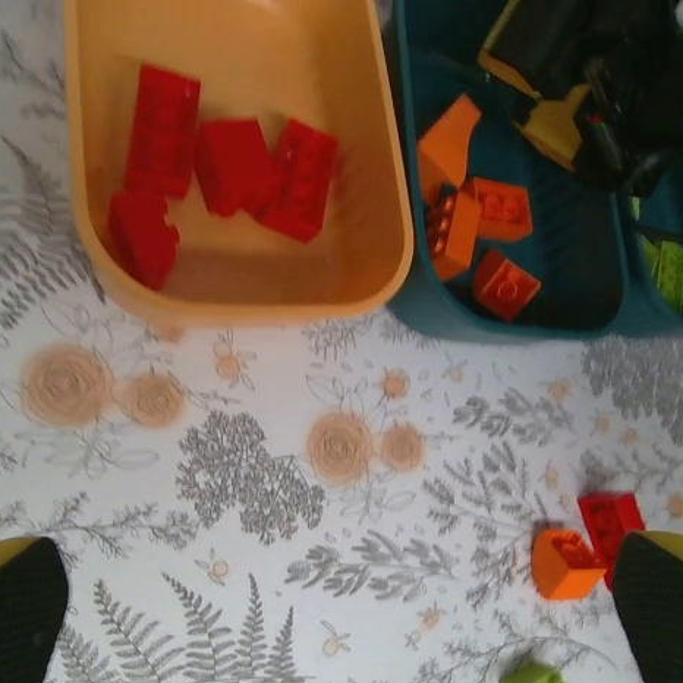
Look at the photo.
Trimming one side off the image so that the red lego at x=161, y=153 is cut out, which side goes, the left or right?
left

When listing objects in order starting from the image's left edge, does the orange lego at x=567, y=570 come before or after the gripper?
after

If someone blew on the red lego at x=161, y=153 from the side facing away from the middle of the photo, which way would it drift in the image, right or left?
right

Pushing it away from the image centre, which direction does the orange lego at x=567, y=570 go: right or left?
right

